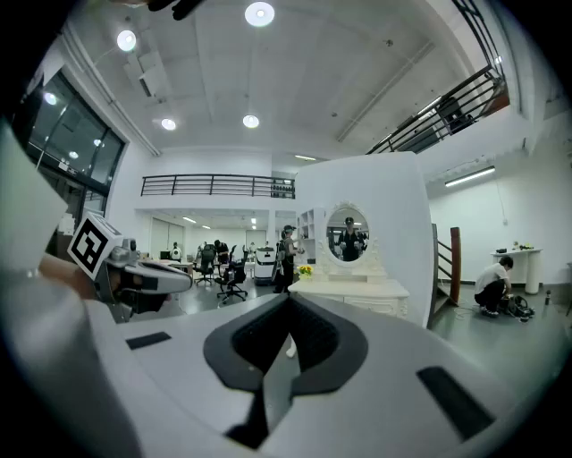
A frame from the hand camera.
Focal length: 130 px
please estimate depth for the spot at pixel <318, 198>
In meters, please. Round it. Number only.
2.85
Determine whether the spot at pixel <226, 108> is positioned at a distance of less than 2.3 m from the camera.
no
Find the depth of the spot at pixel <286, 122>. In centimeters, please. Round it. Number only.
447
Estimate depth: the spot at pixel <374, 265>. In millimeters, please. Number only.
1183
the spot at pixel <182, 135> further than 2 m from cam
yes
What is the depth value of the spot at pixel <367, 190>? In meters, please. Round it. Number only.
1.60
